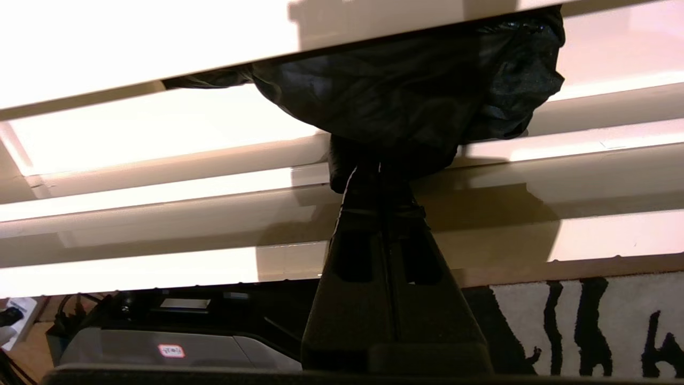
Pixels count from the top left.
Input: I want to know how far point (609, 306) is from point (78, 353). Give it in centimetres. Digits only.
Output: 83.8
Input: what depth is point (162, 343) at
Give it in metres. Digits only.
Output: 0.434
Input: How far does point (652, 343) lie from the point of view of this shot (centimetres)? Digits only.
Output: 61.3
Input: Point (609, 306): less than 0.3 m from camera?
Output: no
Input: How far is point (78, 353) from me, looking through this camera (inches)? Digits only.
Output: 18.1
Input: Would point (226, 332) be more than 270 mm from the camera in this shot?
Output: yes
